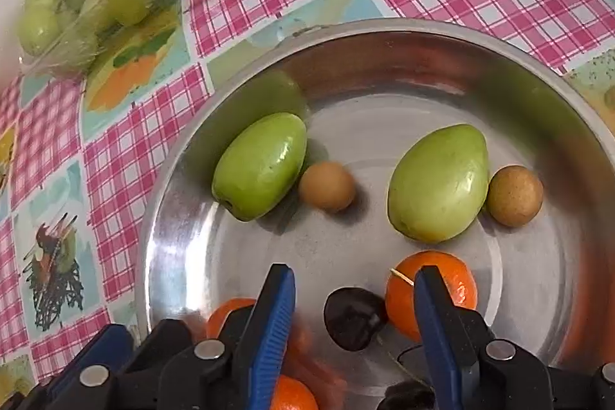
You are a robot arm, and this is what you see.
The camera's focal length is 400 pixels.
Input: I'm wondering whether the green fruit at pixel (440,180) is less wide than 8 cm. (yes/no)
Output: Yes
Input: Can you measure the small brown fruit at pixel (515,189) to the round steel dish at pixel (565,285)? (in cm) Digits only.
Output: 5.1
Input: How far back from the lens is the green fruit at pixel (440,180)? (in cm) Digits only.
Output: 15.2
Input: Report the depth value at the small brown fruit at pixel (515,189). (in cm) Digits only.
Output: 15.4
